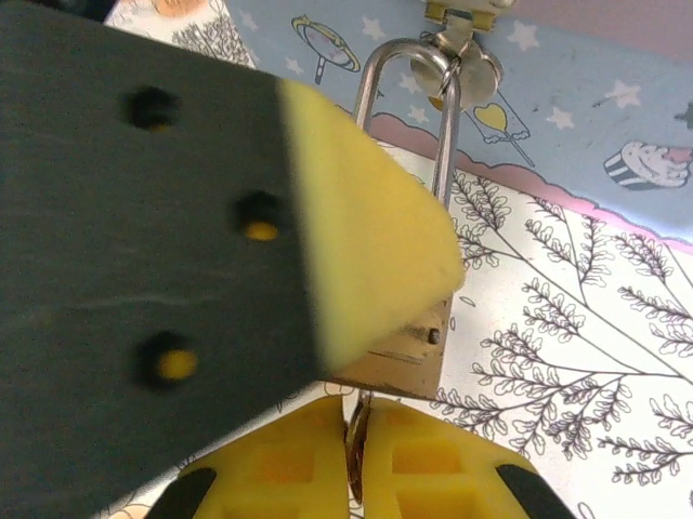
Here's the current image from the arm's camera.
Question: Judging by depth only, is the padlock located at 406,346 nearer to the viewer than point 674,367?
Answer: yes

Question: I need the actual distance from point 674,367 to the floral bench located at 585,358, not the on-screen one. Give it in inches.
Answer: Close to 0.8 inches.

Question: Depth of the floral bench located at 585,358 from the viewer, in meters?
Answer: 0.112 meters from the camera.

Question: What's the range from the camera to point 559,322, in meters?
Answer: The depth is 0.117 meters.

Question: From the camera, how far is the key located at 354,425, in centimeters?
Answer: Looks like 8.0 centimeters.

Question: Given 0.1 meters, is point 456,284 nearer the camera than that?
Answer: yes

